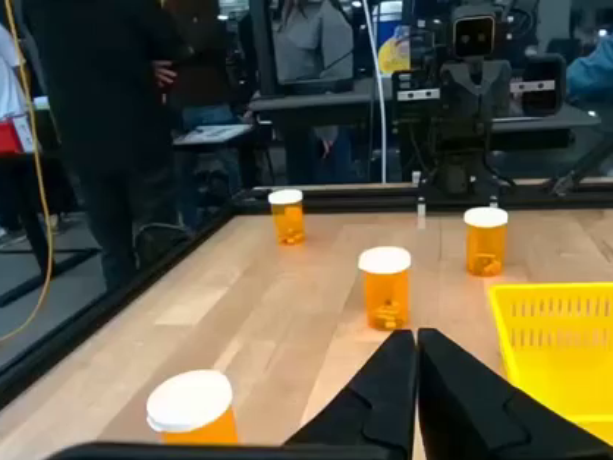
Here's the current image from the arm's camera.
greater camera distance (the basket located at (600,356), the white cap located at (189,400)) ... basket
width (the white cap located at (189,400)) (mm) ... 44
